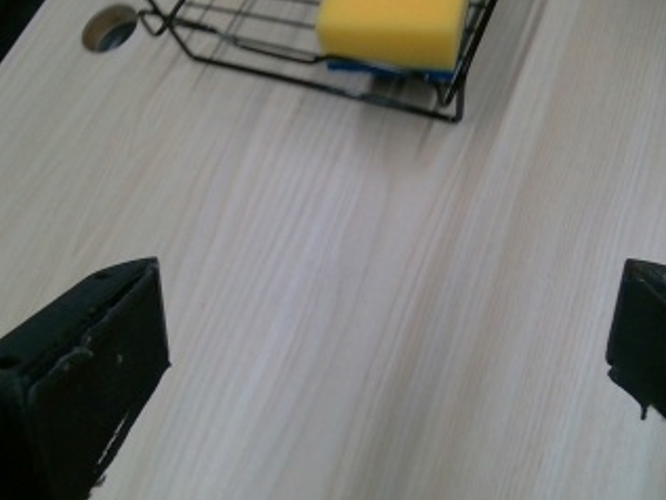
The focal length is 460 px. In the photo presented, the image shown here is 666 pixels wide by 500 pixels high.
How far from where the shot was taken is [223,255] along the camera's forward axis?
0.861 feet

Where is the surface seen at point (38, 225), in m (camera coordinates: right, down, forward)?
(-0.193, -0.016, 0.301)

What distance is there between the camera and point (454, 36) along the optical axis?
206 millimetres

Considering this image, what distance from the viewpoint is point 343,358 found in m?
0.226

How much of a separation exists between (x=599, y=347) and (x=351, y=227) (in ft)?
0.437

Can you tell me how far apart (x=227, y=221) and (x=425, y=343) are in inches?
5.25

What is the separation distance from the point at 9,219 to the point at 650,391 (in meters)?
0.361

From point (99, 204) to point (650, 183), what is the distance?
318mm

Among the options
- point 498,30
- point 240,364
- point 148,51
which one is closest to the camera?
point 240,364

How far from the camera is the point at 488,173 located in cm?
24.4

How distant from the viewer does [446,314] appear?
8.77 inches

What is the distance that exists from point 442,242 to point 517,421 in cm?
9.2

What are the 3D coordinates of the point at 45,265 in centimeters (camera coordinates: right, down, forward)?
(-18.1, 1.0, 28.8)

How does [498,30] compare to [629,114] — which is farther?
[498,30]

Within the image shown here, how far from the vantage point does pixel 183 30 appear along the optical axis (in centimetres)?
34.0

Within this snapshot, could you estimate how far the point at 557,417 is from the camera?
0.196 meters

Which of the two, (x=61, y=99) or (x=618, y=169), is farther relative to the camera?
(x=61, y=99)

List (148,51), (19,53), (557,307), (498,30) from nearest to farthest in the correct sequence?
(557,307) → (498,30) → (148,51) → (19,53)

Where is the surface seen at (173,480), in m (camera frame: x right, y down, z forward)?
(-0.078, 0.113, 0.224)

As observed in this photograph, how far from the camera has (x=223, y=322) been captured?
24.7 centimetres

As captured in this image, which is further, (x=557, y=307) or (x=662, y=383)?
(x=557, y=307)

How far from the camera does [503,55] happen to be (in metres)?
0.270

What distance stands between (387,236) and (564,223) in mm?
89
